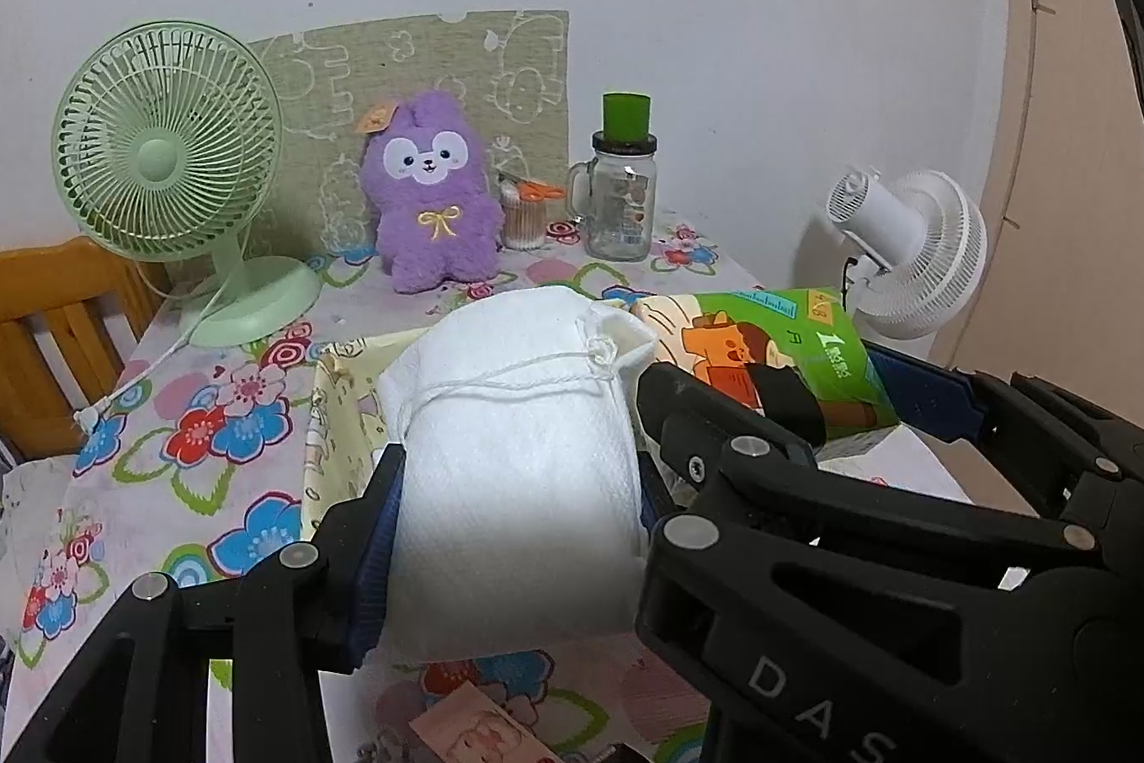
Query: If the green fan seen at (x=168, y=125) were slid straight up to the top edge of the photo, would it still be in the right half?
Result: no
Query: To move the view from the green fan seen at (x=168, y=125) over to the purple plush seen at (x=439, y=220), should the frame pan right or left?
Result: right
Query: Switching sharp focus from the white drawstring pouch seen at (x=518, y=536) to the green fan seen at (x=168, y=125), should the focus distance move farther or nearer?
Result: farther
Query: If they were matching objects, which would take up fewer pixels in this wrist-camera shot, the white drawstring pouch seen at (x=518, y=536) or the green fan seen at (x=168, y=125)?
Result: the green fan
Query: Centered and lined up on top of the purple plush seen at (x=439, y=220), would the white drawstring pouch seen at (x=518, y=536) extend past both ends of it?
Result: no
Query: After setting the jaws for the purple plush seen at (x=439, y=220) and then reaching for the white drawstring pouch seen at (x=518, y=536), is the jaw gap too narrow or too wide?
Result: too wide
